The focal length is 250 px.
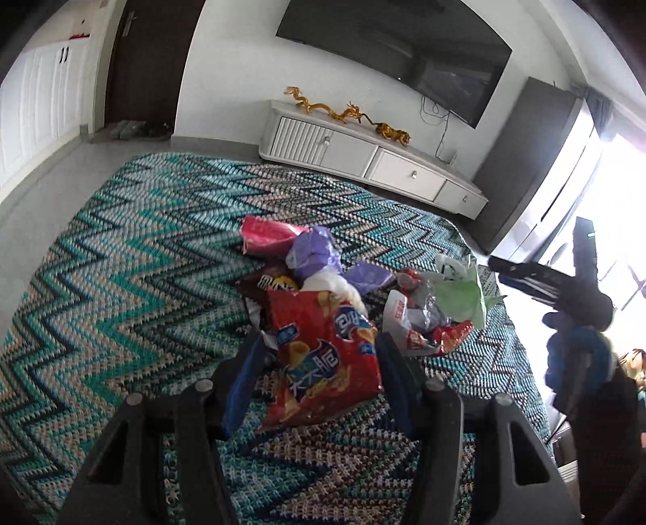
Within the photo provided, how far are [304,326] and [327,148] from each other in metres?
1.342

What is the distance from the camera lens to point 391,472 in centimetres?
12.2

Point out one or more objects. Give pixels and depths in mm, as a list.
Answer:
- red chip bag (323, 355): 110 mm

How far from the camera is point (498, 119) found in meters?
1.424

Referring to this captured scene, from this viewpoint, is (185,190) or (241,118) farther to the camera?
(241,118)

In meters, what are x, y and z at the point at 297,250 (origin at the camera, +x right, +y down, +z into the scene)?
(-0.016, -0.016, 0.179)

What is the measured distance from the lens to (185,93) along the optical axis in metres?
1.052

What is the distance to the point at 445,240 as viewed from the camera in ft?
1.266

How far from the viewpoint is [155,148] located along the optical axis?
3.872 feet

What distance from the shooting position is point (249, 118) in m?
1.279

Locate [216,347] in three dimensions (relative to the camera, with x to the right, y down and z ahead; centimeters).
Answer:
(-6.9, 5.0, 15.0)

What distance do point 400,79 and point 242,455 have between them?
5.891 feet

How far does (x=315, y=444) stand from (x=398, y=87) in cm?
181.0

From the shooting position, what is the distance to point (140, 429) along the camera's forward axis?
0.157 ft

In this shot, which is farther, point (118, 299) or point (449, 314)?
point (449, 314)

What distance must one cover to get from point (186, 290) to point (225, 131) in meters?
1.535

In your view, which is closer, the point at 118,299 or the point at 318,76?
the point at 118,299

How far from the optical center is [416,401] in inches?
2.79
